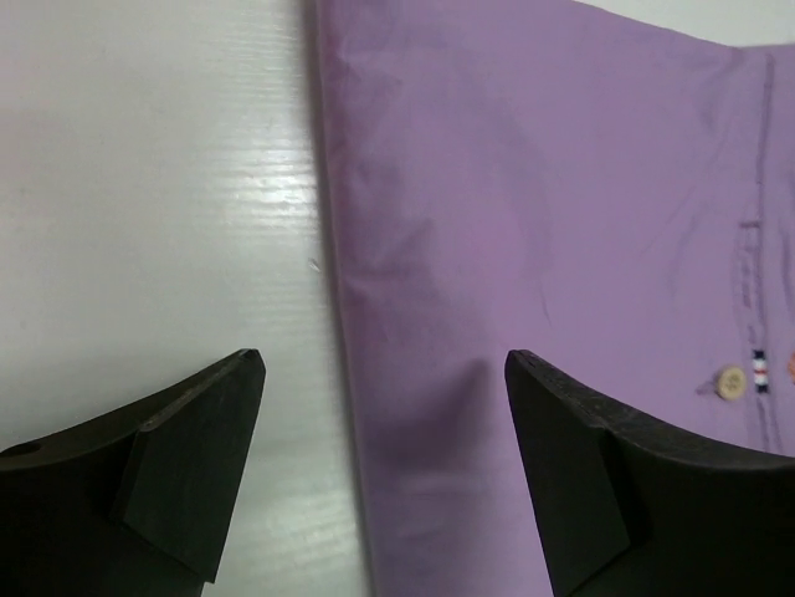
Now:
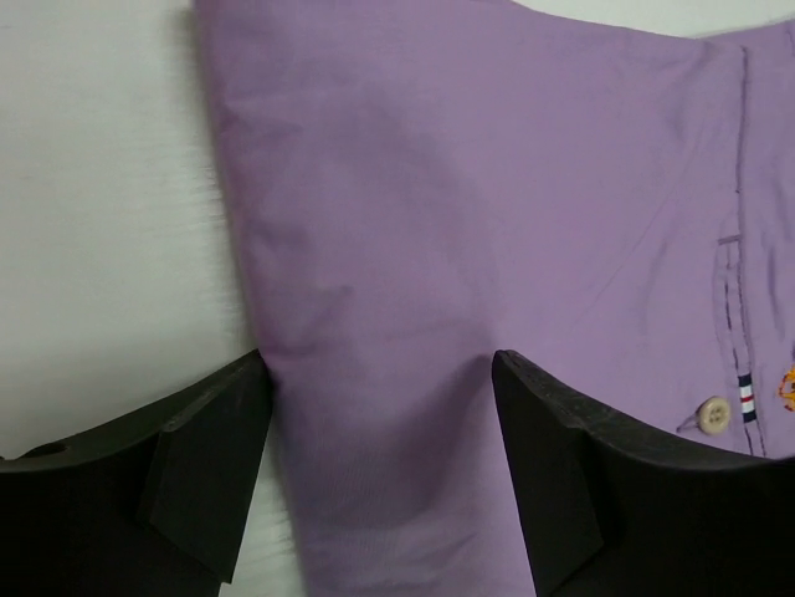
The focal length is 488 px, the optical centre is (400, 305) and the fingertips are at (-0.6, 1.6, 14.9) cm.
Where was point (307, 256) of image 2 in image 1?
[396, 193]
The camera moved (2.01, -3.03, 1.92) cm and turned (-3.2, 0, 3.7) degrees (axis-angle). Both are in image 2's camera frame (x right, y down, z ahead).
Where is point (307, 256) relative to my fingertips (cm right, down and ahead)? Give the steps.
Match in image 1: (396, 193)
Lens distortion: small
Without the rotation = (396, 193) rotated by (3.2, 0, -3.7) degrees = (388, 164)
Disparity in y = 164 - 256 = -92 px
Pixels from centre = 164 - 305 = -141 px
Depth = (focal length * move down - pixels from centre * move ahead) / disparity = (488 * (-3.03) - (-141) * 1.92) / (-92) = (-1478.64 - (-270.72)) / (-92) = -1207.92 / (-92) = 13.1 cm
Right of the camera = (x - centre x) * depth / focal length = (307 - 400) * 13.1 / 488 = -2.5 cm
Down from the camera = (y - centre y) * depth / focal length = (256 - 305) * 13.1 / 488 = -1.3 cm
Offset = (right, down, depth) - fingertips = (-2.5, -1.3, 13.1) - (-0.6, 1.6, 14.9) = (-1.9, -2.9, -1.8) cm
Between the fingers? no
